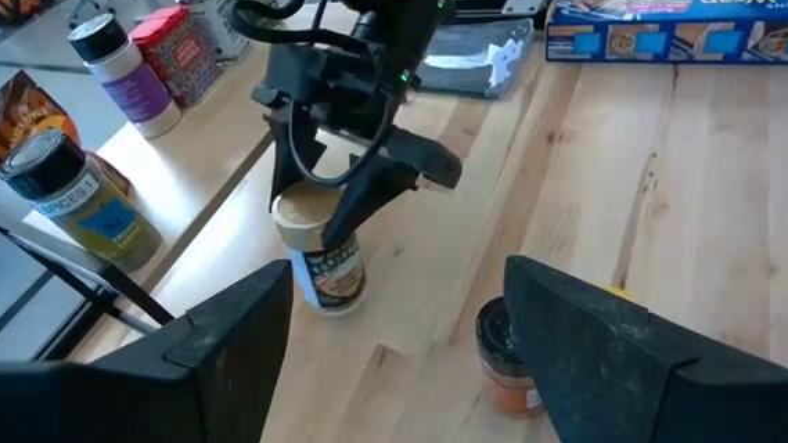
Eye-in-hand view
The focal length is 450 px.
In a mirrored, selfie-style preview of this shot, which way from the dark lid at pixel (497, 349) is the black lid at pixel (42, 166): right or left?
Right.

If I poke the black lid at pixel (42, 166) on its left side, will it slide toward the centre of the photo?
Yes.

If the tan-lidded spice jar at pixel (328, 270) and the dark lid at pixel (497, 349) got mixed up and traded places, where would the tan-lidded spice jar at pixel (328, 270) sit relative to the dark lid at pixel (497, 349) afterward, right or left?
Right.

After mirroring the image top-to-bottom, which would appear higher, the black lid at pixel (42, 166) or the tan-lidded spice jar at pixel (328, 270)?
The tan-lidded spice jar.

